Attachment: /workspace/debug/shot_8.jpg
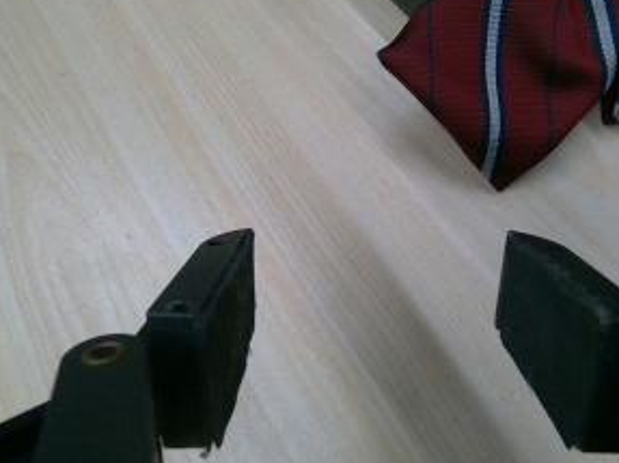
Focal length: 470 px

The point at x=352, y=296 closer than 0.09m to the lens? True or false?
False
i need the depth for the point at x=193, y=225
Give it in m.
Somewhere near 0.17m.
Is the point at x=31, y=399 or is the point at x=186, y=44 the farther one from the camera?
My answer is the point at x=186, y=44.
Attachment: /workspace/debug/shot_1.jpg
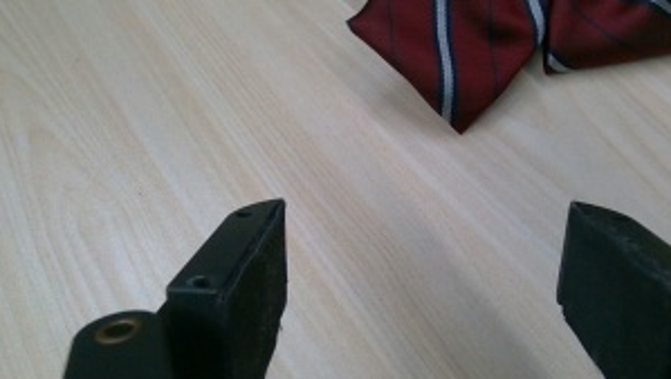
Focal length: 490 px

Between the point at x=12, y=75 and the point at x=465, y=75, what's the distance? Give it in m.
Roughly 0.21m.
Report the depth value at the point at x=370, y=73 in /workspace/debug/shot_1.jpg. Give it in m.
0.21m, roughly.
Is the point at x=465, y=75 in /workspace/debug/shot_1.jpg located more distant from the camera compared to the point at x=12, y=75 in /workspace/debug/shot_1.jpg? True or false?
False
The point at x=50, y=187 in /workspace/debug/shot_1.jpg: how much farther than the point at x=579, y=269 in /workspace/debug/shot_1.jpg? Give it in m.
About 0.13m further away.
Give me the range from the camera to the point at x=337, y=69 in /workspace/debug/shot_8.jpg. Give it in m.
0.18m, roughly.
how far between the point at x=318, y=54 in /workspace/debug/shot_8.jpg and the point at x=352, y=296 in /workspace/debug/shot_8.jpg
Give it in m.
Just about 0.10m.
